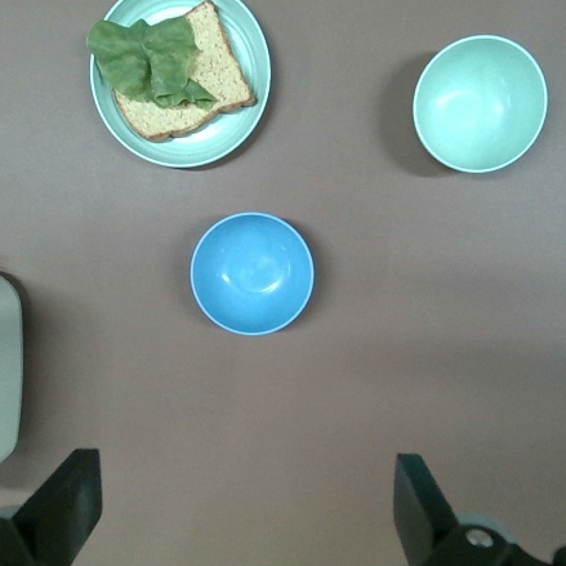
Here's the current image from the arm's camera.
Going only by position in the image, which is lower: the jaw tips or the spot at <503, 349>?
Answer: the jaw tips
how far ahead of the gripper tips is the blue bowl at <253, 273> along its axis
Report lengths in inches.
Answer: 17.1
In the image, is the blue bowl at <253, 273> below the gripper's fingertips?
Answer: no
